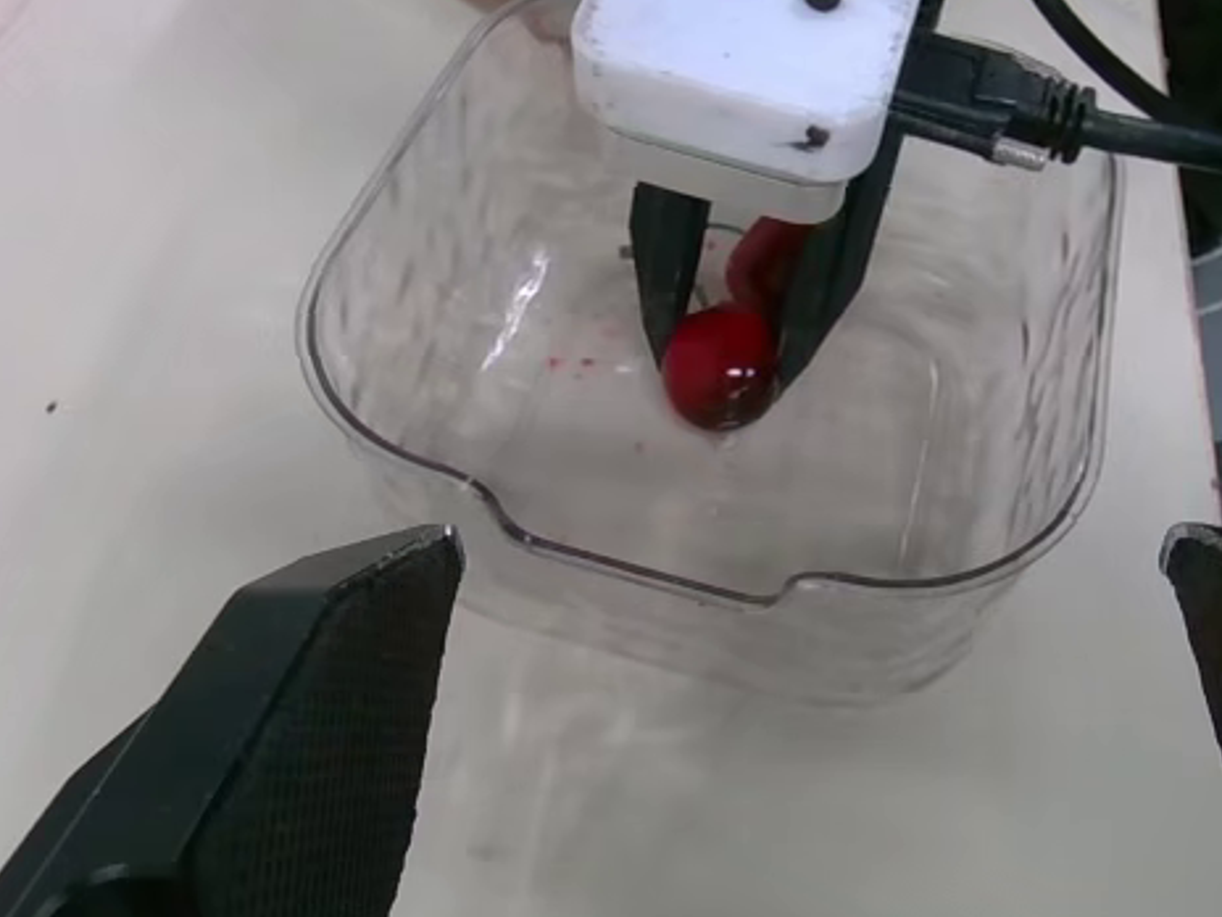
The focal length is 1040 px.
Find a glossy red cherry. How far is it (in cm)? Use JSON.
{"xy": [722, 351], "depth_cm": 24.7}
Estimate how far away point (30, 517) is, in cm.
24.5
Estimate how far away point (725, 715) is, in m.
0.229
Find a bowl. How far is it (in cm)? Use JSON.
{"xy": [820, 549], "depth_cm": 25.3}
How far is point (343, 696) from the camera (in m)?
0.073
